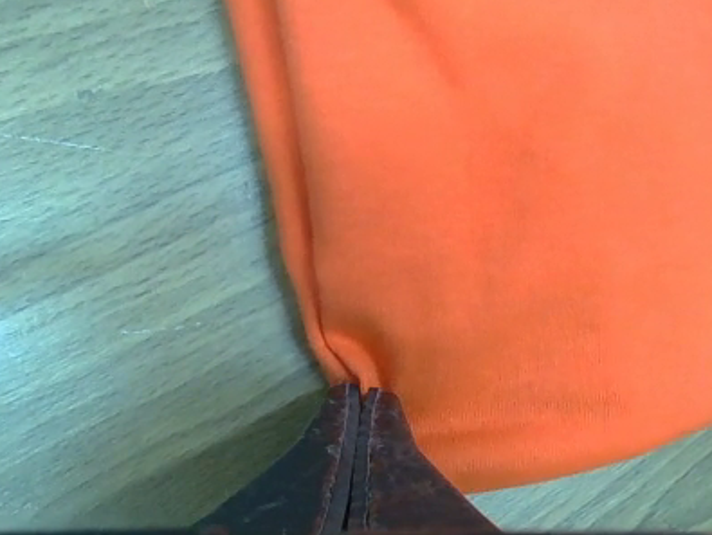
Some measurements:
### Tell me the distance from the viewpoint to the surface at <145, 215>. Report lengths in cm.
About 14.3 cm

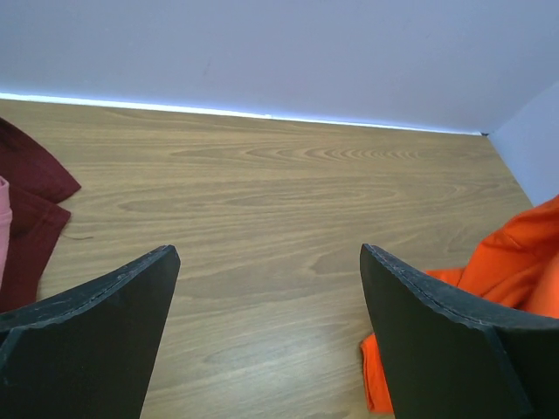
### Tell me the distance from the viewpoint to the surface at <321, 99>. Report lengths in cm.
About 51.7 cm

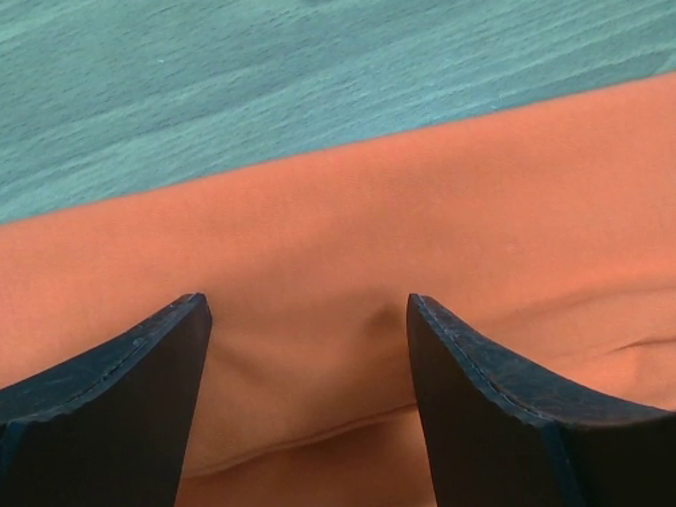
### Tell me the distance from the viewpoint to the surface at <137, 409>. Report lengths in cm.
About 9.8 cm

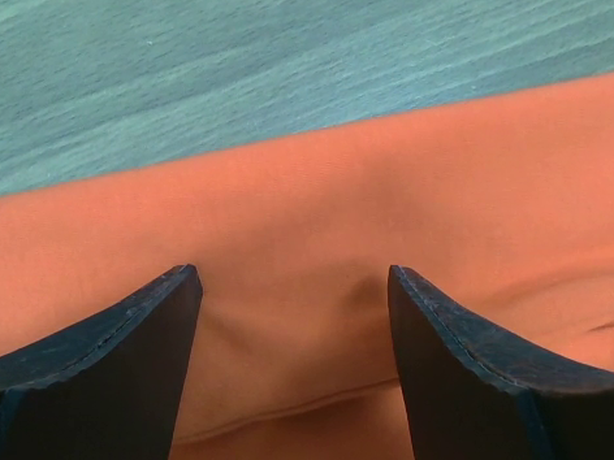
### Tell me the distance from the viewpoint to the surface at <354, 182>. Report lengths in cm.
About 15.9 cm

